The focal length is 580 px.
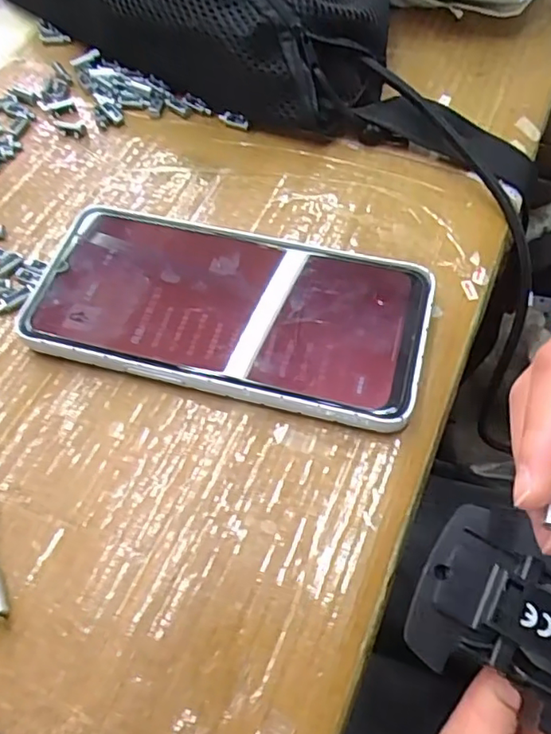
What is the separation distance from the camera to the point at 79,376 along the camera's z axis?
0.243 m

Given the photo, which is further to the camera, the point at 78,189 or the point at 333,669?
the point at 78,189

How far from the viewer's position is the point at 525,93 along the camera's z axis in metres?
0.329

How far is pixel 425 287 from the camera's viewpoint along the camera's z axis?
0.805 ft

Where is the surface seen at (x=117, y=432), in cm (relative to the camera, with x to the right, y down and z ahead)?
(-6.2, 2.6, 22.8)

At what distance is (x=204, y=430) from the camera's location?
0.228 metres

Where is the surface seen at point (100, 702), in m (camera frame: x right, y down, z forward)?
(-0.054, 0.104, 0.181)

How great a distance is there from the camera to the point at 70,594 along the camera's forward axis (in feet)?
0.647

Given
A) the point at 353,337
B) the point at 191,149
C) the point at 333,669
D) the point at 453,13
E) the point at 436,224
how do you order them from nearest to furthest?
the point at 333,669, the point at 353,337, the point at 436,224, the point at 191,149, the point at 453,13

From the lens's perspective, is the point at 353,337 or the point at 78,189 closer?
the point at 353,337

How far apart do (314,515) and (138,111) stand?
0.251 meters

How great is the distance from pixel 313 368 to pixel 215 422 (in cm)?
4.4

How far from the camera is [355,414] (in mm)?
219

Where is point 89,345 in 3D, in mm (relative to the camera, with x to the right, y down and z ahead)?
(-76, -9, 238)

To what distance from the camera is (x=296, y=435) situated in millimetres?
227

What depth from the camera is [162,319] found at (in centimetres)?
24.4

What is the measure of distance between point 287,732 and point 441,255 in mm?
201

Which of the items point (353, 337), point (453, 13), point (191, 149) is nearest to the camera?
point (353, 337)

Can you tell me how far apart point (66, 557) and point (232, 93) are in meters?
0.240

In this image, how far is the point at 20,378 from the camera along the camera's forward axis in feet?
0.802

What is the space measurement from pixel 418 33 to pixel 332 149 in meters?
0.124

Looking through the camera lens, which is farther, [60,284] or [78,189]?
[78,189]

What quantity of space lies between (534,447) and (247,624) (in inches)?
4.23
